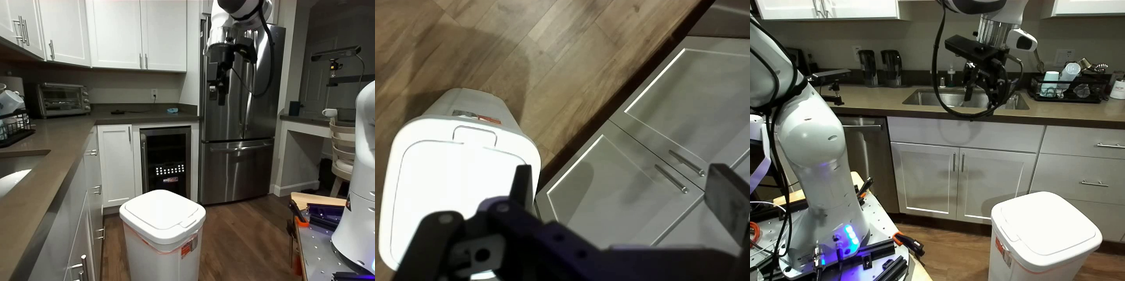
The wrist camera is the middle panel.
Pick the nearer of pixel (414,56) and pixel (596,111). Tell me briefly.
pixel (414,56)
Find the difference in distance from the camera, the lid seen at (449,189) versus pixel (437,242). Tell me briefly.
0.592 m more distance.
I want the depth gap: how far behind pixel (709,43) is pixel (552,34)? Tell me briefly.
Estimated 0.164 m.
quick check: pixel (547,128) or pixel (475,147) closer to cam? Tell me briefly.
Pixel (475,147).
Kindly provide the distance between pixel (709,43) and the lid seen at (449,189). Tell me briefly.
I get 0.893 m.
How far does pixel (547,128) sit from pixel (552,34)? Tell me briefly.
Roughly 0.360 m.
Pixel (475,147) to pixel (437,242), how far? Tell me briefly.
Roughly 0.595 m in a straight line.
